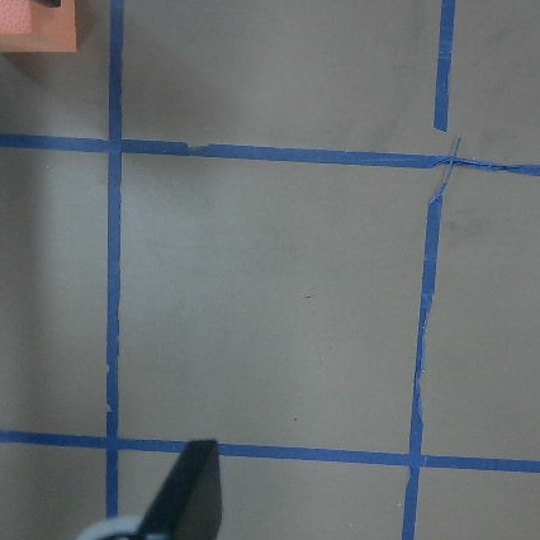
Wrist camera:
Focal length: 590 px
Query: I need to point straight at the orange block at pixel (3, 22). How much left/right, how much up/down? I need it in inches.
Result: 9.3 inches left and 6.8 inches up
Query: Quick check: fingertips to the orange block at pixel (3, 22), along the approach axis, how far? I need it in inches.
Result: About 9.1 inches
